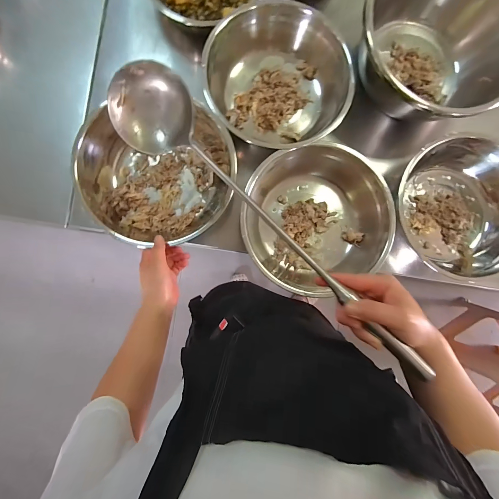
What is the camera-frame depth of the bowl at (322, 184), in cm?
52.8
